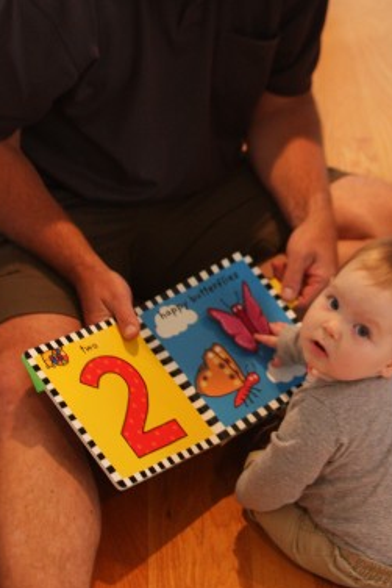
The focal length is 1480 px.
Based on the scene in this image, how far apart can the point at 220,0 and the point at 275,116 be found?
24 cm

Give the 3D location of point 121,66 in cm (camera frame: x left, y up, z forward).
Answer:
(10, 31, 198)

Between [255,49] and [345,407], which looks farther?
[255,49]

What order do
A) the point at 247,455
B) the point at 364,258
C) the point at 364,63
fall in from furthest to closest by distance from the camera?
the point at 364,63 → the point at 247,455 → the point at 364,258

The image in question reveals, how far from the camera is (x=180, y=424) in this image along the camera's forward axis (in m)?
1.90

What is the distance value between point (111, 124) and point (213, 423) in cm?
44

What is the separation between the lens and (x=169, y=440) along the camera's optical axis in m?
1.88

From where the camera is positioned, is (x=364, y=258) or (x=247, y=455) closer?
(x=364, y=258)

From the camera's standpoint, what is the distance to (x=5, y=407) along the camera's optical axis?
1888 millimetres

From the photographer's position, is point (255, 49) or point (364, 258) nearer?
point (364, 258)

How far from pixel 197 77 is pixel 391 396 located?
55 cm

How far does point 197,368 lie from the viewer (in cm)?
197

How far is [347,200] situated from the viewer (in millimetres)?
2274

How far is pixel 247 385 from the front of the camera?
1970 millimetres

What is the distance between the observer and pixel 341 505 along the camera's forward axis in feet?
5.99

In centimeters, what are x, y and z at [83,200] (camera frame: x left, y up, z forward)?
(16, 13, 210)

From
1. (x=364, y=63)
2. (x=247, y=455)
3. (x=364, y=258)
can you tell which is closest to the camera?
(x=364, y=258)

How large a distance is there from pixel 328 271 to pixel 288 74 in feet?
1.01

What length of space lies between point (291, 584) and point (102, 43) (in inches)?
29.2

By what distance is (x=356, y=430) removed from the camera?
176 cm

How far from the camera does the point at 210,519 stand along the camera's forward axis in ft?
6.44

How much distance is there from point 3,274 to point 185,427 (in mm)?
338

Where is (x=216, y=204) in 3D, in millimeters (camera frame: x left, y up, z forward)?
(-30, 132, 2172)
